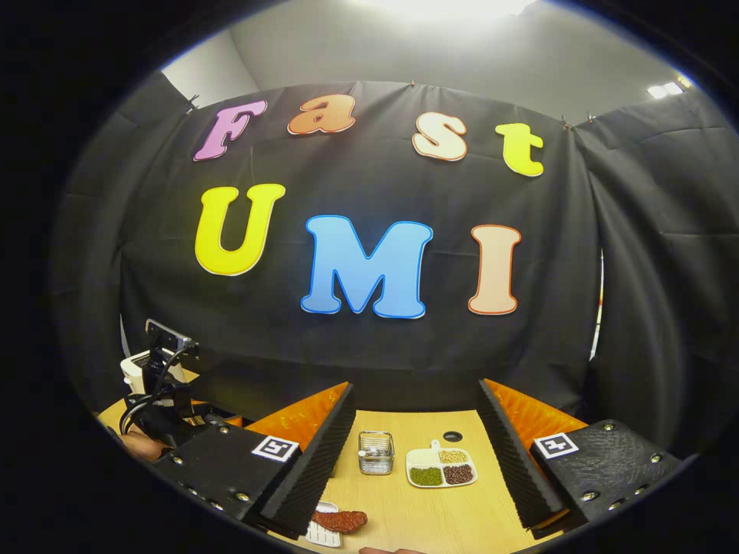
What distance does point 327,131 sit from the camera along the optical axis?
65.8cm

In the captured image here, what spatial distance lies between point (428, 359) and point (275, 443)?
0.634 m

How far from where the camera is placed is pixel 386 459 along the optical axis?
0.396 meters

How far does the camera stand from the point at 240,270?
2.129ft

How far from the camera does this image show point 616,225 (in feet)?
1.603

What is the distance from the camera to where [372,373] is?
641 millimetres

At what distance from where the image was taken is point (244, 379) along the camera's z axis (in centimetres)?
64.5

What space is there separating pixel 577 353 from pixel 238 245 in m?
1.164

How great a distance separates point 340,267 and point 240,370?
1.594 ft

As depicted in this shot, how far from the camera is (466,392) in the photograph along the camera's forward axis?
2.066 ft

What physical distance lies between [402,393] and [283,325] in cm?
40.0

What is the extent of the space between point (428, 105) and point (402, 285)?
739 millimetres

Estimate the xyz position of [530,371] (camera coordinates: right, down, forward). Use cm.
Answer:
(50.4, 34.9, 61.4)

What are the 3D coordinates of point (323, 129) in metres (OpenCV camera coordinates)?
(-0.172, -0.535, 0.658)

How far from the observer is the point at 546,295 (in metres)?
0.620

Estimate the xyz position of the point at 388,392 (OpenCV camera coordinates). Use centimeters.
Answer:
(4.2, 37.7, 63.8)

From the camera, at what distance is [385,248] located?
0.649m

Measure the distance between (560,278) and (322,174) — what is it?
0.817 metres
